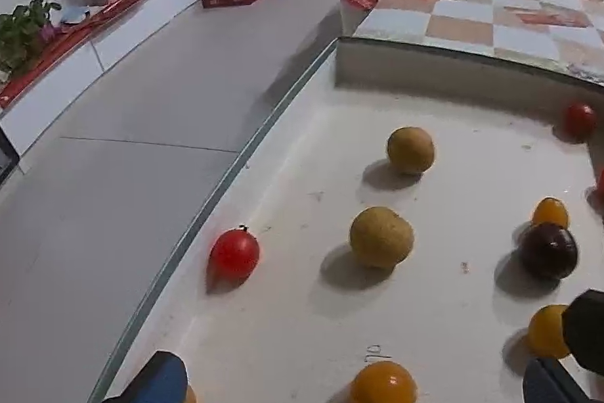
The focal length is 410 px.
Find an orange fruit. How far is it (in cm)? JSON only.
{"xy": [383, 393], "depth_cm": 12.6}
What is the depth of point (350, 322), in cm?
16.5
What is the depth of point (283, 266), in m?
0.185
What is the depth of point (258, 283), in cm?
18.0
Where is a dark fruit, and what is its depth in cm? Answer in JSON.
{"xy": [547, 248], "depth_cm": 15.8}
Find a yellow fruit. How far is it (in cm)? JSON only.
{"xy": [547, 342], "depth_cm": 13.9}
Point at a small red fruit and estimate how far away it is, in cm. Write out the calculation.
Location: (237, 250)
Endpoints: (216, 273), (254, 237)
Apparent size = √((254 - 216)² + (273 - 237)²) = 52 px
Physical size ≈ 2.4 cm
Depth = focal length × physical size / apparent size = 410 × 2.4 / 52 = 18.9 cm
